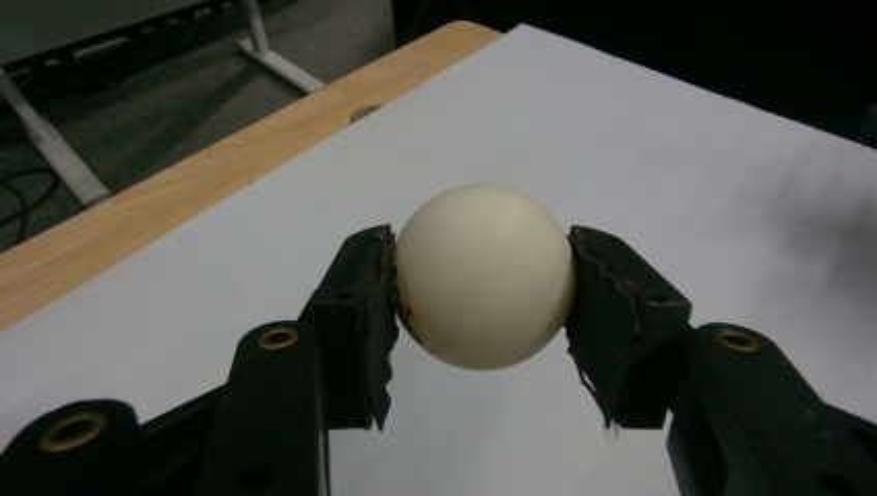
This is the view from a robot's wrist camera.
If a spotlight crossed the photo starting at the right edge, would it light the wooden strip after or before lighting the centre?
After.
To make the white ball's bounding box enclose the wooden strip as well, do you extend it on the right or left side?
Left.
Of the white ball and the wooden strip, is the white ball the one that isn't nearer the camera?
No.
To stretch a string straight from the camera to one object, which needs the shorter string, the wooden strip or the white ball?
The white ball.
